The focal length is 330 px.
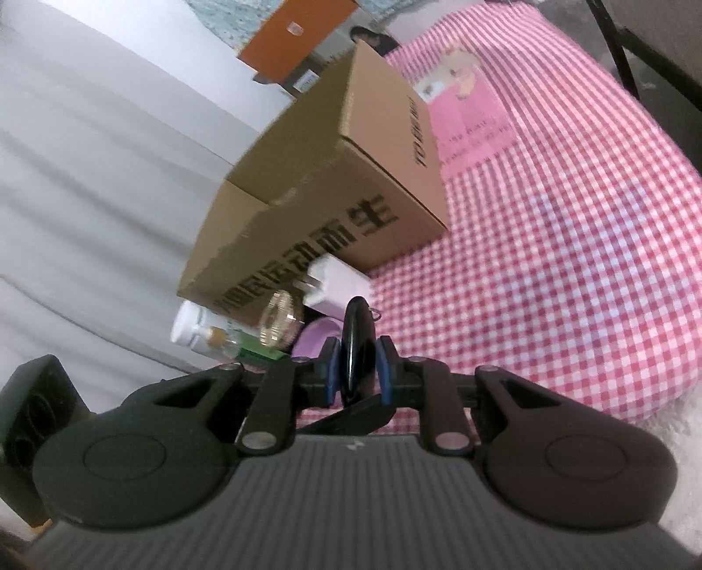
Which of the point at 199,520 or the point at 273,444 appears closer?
the point at 199,520

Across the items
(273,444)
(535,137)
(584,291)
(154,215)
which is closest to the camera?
(273,444)

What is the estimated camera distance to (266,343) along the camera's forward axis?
0.290 m

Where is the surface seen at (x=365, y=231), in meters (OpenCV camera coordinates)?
(0.008, -0.030, 0.248)

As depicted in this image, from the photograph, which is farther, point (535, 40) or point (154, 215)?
point (154, 215)

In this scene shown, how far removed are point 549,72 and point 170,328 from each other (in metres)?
1.372

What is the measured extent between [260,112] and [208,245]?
1.366 meters

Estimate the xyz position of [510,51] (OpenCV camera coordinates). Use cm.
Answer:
(16.8, -23.7, 26.5)

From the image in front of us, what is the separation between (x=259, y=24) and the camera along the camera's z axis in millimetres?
1408

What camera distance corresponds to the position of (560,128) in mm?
198

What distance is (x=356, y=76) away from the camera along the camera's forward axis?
23.4cm

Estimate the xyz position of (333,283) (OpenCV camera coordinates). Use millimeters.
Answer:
(-16, 10, 254)

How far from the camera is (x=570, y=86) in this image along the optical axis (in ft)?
0.660

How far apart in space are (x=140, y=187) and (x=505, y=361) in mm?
1499

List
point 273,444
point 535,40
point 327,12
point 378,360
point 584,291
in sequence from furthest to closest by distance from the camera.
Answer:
point 327,12, point 535,40, point 584,291, point 378,360, point 273,444

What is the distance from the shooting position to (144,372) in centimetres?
100.0

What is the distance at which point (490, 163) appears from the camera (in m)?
0.242

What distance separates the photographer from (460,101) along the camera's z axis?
1.008ft

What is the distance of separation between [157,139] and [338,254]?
148.8 cm

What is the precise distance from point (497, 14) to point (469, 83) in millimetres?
174

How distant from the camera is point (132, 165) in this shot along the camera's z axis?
1161 mm

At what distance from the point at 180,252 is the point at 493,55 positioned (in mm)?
1361

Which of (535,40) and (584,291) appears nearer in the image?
(584,291)
